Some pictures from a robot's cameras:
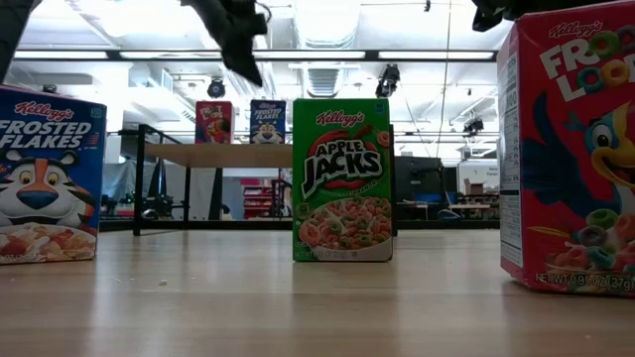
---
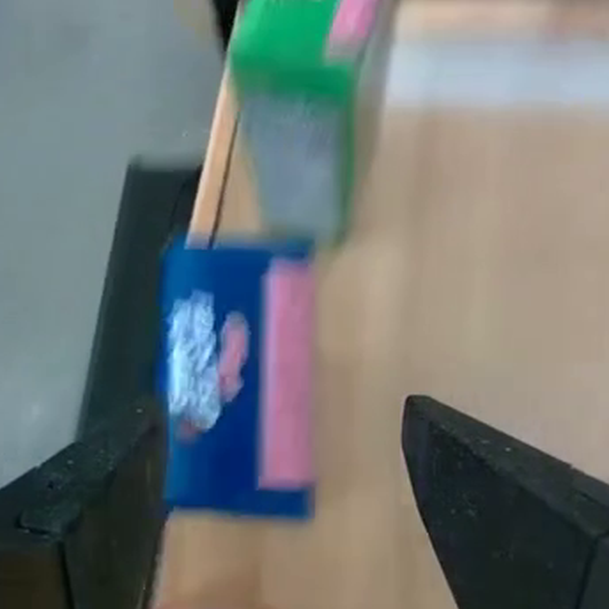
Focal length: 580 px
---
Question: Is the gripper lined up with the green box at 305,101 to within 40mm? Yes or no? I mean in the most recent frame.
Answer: no

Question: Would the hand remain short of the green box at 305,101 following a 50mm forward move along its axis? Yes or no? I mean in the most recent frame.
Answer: yes

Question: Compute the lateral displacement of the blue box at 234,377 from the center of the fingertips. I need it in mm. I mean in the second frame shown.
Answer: left: 10

